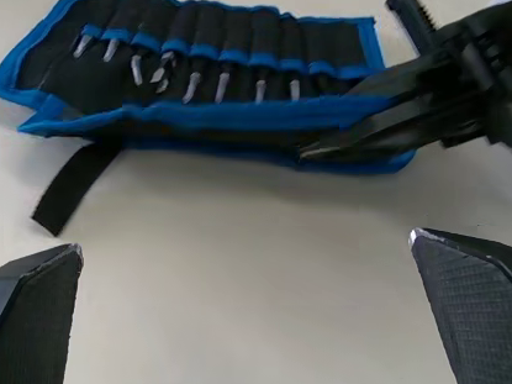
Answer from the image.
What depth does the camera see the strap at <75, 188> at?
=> 8 in.
